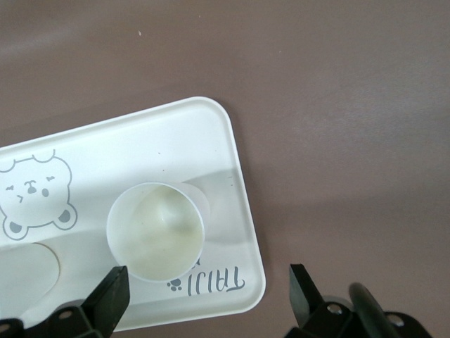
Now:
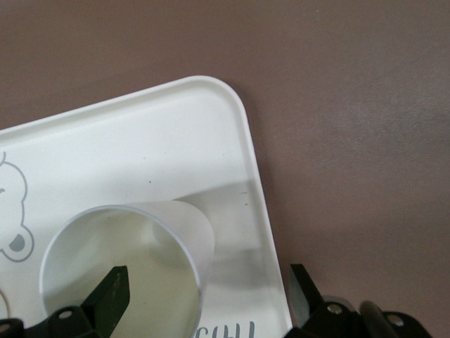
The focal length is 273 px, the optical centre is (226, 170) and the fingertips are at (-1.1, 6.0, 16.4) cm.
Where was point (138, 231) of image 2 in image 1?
[156, 204]
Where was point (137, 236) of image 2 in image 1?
[155, 207]
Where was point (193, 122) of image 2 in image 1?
[194, 128]
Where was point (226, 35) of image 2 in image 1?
[216, 67]
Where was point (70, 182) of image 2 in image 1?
[105, 171]
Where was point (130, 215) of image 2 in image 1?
[151, 193]
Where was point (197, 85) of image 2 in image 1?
[195, 103]
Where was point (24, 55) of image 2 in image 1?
[68, 78]
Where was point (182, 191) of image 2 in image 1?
[187, 176]
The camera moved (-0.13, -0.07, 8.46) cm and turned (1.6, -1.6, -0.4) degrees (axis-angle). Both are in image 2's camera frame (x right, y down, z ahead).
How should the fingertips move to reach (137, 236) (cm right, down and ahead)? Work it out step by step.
Match in image 1: (155, 207)
Lens distortion: small
Corrected for the turn = (155, 207) rotated by (-1.6, 1.6, 0.4) degrees = (163, 214)
Disparity in x = 163 - 137 = 26 px
Pixels from centre = 163 - 226 = -63 px
Depth = (focal length · move right - pixels from centre · move ahead) / disparity = (273 · (-0.13) - (-63) · 8.46) / 26 = (-35.49 - (-532.98)) / 26 = 497.49 / 26 = 19.1 cm
Right of the camera = (x - centre x) · depth / focal length = (137 - 226) · 19.1 / 273 = -6.2 cm
Down from the camera = (y - centre y) · depth / focal length = (236 - 170) · 19.1 / 273 = 4.6 cm
Offset = (right, down, depth) - fingertips = (-6.2, 4.6, 19.1) - (-1.1, 6.0, 16.4) = (-5.1, -1.4, 2.7) cm
If I closed now, would that point be between the fingertips? no
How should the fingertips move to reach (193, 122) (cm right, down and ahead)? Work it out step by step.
Match in image 1: (194, 128)
Lens distortion: small
Corrected for the turn = (194, 128) rotated by (-1.6, 1.6, 0.4) degrees = (202, 136)
Disparity in y = 136 - 122 = 14 px
Pixels from centre = 136 - 170 = -34 px
Depth = (focal length · move down - pixels from centre · move ahead) / disparity = (273 · (-0.07) - (-34) · 8.46) / 14 = (-19.11 - (-287.64)) / 14 = 268.53 / 14 = 19.2 cm
Right of the camera = (x - centre x) · depth / focal length = (193 - 226) · 19.2 / 273 = -2.3 cm
Down from the camera = (y - centre y) · depth / focal length = (122 - 170) · 19.2 / 273 = -3.4 cm
Offset = (right, down, depth) - fingertips = (-2.3, -3.4, 19.2) - (-1.1, 6.0, 16.4) = (-1.2, -9.4, 2.8) cm
If I closed now, would that point be between the fingertips? no
